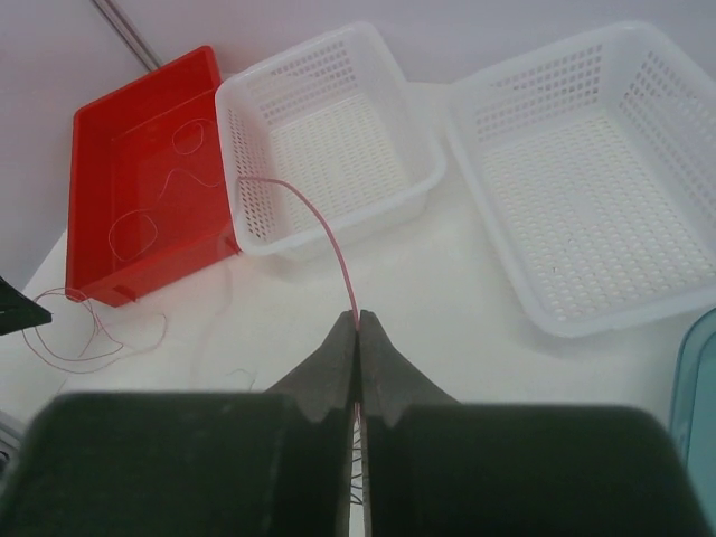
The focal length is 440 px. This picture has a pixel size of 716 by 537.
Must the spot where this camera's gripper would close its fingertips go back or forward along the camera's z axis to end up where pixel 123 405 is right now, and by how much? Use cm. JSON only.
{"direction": "back", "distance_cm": 11.5}

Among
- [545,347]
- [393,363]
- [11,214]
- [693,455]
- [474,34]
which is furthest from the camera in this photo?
[11,214]

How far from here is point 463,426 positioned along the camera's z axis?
0.032 m

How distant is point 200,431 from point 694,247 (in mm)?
588

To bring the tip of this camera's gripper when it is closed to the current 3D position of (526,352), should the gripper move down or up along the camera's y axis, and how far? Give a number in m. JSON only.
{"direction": "down", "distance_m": 0.069}

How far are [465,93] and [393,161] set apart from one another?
0.142 m

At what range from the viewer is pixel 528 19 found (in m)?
0.561

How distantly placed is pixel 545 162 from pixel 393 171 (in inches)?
8.14

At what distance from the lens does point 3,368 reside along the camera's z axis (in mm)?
673

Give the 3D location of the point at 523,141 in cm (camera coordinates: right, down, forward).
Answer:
(22.7, -18.4, 60.2)

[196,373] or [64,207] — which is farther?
[64,207]

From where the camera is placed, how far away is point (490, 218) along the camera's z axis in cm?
44.6

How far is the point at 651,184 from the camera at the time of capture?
52.5cm

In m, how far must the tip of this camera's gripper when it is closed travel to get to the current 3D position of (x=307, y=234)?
0.363

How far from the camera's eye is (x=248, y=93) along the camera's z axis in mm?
693

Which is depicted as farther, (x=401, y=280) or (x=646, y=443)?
(x=401, y=280)

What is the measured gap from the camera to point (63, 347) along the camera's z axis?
0.659 metres

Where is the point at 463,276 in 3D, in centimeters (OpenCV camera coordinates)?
(12.9, 0.3, 53.9)

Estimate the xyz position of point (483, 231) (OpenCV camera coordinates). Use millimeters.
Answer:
(160, -56, 560)

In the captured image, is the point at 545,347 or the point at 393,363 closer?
the point at 393,363

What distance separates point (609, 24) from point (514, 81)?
129 mm

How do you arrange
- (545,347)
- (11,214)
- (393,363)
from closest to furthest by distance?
(393,363) < (545,347) < (11,214)

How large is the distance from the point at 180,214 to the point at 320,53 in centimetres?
34.0

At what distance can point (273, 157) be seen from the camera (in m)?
0.712

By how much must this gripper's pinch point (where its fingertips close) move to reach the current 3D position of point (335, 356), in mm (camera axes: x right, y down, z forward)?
(-4, 2, -48)

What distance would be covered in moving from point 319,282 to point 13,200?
23.28 inches

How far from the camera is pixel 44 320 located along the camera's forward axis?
50.2 centimetres
